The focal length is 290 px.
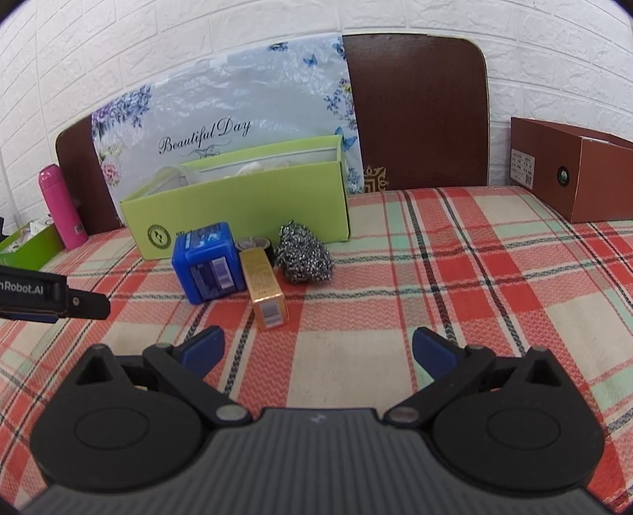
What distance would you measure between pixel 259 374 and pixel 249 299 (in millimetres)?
87

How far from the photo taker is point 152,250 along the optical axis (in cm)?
34.7

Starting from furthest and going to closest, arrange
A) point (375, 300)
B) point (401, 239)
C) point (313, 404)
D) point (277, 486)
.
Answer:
point (401, 239)
point (375, 300)
point (313, 404)
point (277, 486)

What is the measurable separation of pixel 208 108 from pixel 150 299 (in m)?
0.303

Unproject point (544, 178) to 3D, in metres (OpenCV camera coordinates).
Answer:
(0.321, -0.110, 0.312)

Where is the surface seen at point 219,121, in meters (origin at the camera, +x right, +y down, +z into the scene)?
(-0.152, -0.211, 0.410)

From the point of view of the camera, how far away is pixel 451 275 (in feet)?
0.816

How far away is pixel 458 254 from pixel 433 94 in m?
0.254

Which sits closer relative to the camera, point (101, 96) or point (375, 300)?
point (375, 300)

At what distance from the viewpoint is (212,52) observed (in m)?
0.372

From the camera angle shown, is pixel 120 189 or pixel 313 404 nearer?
pixel 313 404

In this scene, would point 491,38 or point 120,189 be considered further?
point 120,189

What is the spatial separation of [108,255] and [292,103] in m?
0.381

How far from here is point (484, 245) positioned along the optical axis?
0.902 feet

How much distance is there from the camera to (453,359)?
0.091m

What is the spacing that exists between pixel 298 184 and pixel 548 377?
262mm

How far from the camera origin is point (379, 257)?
0.953 ft

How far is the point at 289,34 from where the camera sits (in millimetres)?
354

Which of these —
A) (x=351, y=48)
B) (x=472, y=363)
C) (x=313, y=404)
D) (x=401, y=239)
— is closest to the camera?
(x=472, y=363)

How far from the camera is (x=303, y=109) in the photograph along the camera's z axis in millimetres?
392

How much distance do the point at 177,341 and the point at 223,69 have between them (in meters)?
0.384

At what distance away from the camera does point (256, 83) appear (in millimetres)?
377

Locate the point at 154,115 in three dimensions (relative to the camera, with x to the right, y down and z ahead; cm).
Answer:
(-27.6, -23.9, 40.3)
